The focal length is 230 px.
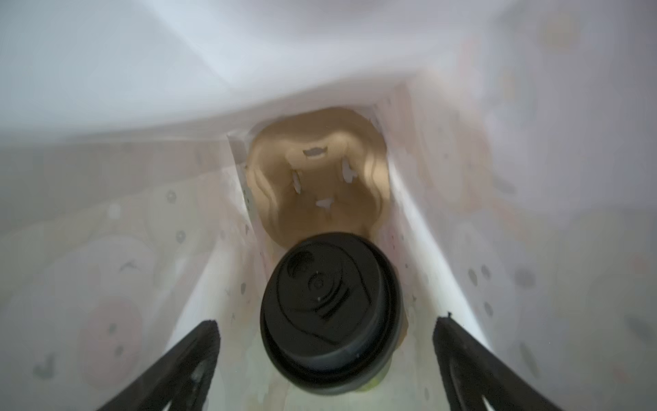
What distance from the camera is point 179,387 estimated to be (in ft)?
0.242

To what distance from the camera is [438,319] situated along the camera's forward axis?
94mm

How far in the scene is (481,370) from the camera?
0.068 metres

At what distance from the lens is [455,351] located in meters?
0.081

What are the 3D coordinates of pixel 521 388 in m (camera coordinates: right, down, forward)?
(0.051, 0.046, 0.060)

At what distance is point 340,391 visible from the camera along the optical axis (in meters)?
0.144

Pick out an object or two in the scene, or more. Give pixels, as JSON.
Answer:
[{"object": "brown pulp carrier", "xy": [320, 178]}]

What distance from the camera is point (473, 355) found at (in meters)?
0.072

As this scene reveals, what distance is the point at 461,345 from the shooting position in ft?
0.255

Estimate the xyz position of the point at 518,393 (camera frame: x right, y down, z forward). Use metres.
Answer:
(0.050, 0.046, 0.059)

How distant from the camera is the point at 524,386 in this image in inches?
2.39
